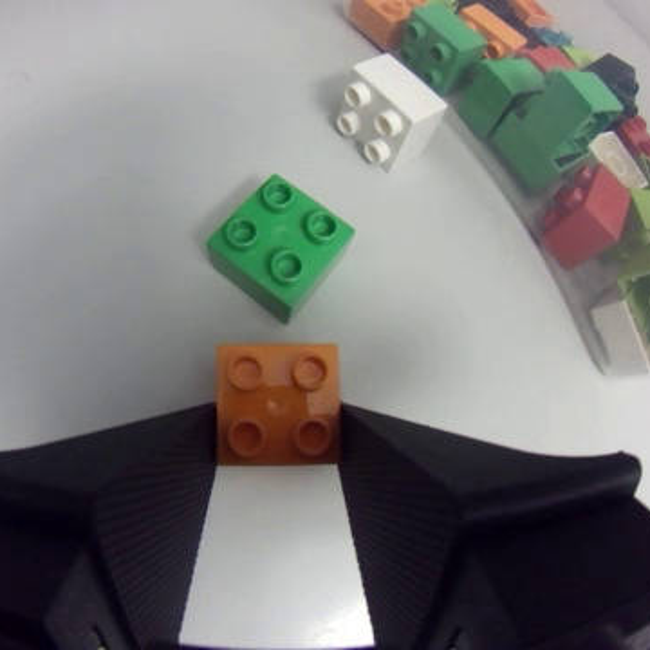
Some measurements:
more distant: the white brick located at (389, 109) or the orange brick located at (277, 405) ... the white brick
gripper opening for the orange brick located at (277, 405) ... 2.9 cm
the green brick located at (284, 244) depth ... 11.6 cm
